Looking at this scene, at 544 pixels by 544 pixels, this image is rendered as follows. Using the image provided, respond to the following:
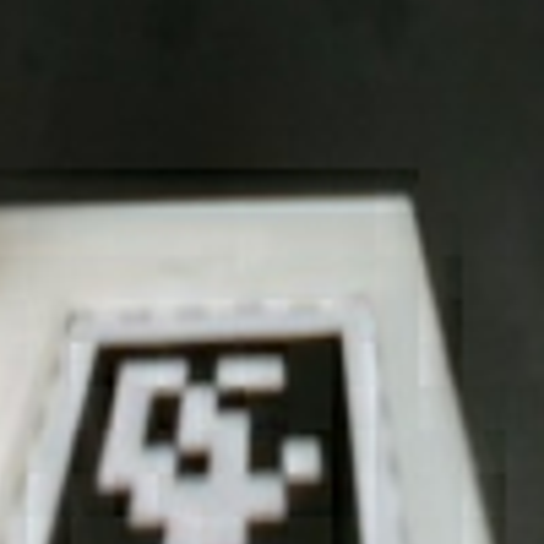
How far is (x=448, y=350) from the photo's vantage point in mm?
150

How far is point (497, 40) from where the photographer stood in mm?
139

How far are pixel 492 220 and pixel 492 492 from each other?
0.095ft

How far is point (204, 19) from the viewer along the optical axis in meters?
0.138

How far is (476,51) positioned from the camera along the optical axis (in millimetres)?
139

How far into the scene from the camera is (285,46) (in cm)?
13.9

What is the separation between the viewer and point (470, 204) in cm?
14.4

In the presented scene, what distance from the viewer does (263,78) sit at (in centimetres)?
14.0

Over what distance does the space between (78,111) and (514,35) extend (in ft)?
0.235

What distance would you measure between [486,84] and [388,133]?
1.7cm

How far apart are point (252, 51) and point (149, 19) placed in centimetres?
1.7

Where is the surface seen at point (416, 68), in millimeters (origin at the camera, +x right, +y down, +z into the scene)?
(24, -19, 140)

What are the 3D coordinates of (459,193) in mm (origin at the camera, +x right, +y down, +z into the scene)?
(32, -7, 144)

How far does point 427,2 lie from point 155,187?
0.158ft

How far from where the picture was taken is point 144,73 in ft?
0.457

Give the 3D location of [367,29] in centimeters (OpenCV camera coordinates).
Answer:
(1.6, -2.2, 13.8)

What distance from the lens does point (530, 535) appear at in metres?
0.157
